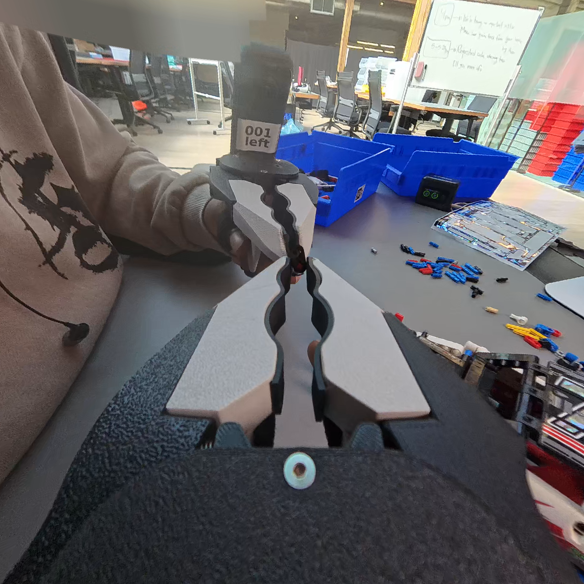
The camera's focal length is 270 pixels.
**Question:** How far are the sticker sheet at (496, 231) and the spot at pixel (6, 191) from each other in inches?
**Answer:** 24.8 inches

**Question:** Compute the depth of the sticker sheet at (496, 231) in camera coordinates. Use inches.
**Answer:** 18.1 inches

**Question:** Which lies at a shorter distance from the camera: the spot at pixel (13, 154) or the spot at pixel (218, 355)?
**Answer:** the spot at pixel (218, 355)

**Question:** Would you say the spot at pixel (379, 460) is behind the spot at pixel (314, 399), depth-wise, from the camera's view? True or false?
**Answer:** false

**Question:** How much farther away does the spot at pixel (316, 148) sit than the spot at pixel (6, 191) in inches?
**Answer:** 18.4 inches

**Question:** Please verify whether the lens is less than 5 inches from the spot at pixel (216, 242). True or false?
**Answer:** false

